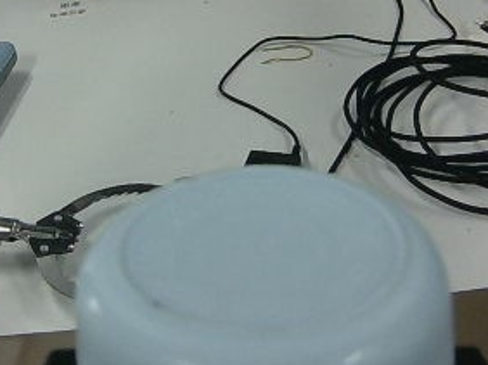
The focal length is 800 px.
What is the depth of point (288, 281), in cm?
11.3
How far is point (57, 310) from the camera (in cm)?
60.6
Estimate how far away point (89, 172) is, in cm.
73.6
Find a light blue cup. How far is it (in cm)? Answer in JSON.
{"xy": [265, 317], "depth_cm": 10.6}
